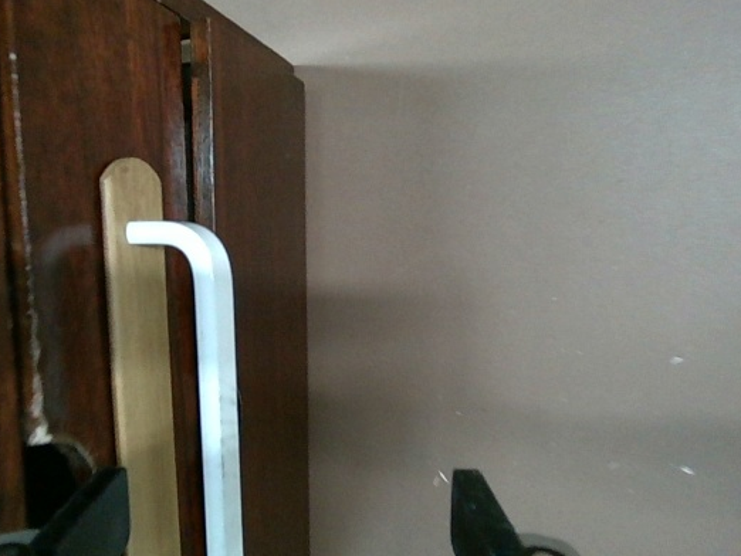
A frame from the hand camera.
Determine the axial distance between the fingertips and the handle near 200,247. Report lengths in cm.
1.6cm
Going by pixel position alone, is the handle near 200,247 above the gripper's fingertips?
yes
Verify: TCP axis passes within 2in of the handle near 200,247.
no
